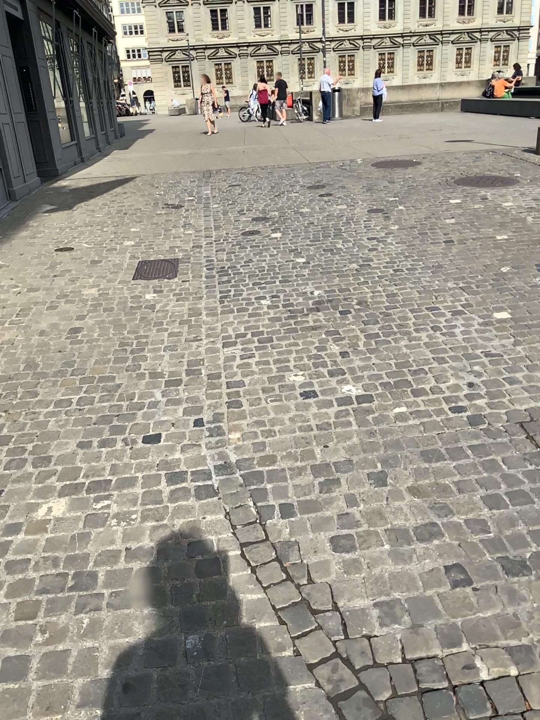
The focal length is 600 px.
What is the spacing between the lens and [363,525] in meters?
2.20

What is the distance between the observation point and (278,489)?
2432 mm

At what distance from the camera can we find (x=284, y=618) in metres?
1.85

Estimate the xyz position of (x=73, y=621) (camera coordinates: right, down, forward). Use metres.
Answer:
(-0.61, 0.84, 1.85)

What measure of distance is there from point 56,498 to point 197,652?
0.99 meters

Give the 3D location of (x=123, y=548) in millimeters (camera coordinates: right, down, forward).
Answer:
(-521, 705, 2148)

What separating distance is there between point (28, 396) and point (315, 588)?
1.96 m

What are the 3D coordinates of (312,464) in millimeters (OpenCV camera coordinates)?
(186, 479, 2557)

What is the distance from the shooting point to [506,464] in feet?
8.02

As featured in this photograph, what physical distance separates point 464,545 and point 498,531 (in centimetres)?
14

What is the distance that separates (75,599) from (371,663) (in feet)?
3.12

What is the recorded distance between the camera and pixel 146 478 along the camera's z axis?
2.53 metres

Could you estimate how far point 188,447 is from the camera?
2730 mm

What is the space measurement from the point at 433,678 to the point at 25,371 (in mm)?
2712

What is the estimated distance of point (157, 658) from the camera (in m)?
1.73

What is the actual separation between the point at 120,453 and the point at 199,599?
3.15ft

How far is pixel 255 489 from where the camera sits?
2.44m

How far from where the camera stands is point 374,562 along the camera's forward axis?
6.68ft
